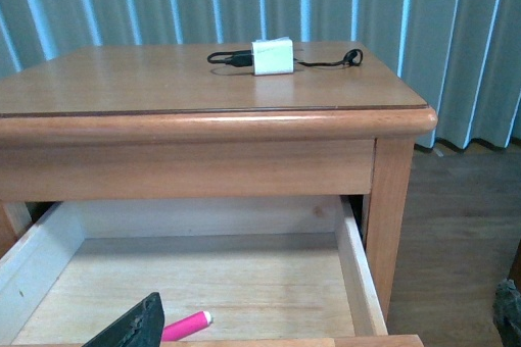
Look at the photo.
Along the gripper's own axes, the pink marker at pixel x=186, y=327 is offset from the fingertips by 10.8 centimeters to the left, 22.2 centimeters down and 20.7 centimeters forward.
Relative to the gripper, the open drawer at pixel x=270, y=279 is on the left.
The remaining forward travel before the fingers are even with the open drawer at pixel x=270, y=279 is 28.5 centimeters.
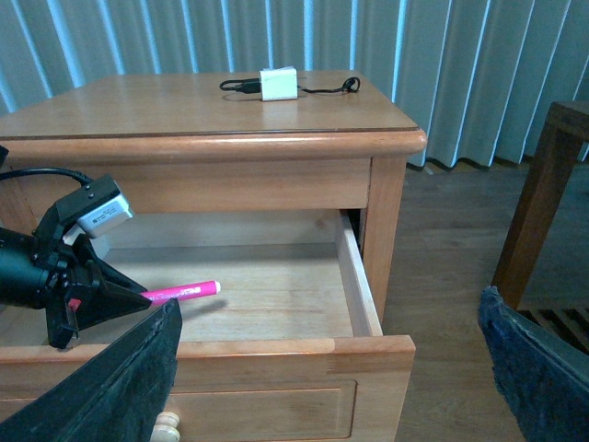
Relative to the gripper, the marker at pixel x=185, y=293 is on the left.
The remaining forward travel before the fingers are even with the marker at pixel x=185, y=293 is 21.6 centimeters.
